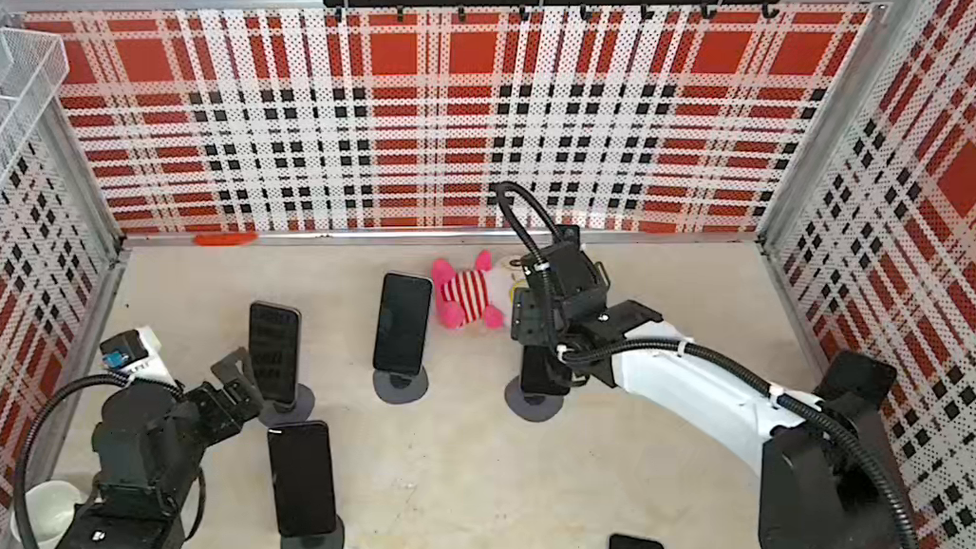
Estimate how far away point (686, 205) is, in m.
1.24
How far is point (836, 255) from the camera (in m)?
1.10
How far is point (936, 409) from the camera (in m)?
0.89
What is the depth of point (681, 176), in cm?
119.6
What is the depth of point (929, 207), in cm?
89.5
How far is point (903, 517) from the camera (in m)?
0.43
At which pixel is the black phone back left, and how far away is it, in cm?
(275, 330), 92.4 cm
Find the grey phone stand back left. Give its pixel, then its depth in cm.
(301, 411), 101.3 cm
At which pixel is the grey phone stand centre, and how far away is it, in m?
(534, 407), 1.018 m
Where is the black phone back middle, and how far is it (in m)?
(404, 307), 0.946 m
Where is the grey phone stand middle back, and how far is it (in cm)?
(391, 387), 103.8 cm
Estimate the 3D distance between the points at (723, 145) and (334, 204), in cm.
66.6
